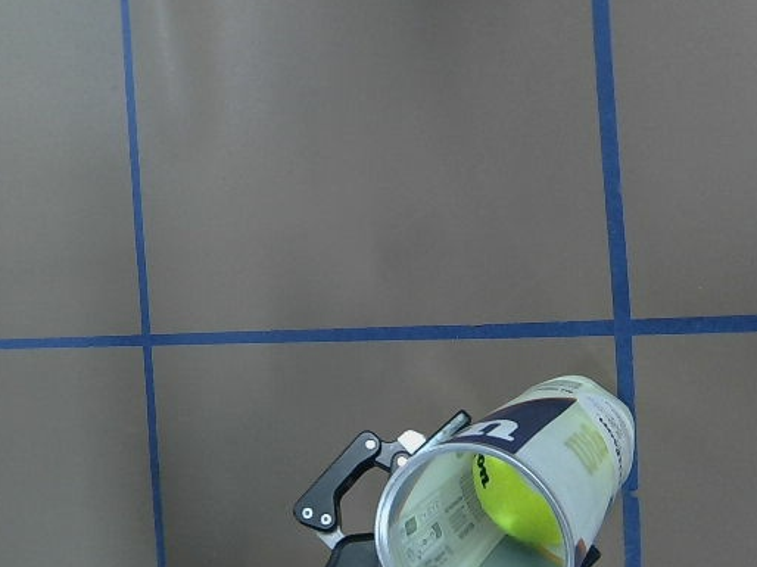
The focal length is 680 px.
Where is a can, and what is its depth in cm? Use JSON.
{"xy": [489, 519], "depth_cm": 32.2}
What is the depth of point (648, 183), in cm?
40.9
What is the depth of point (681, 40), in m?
0.396
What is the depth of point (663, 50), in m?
0.401
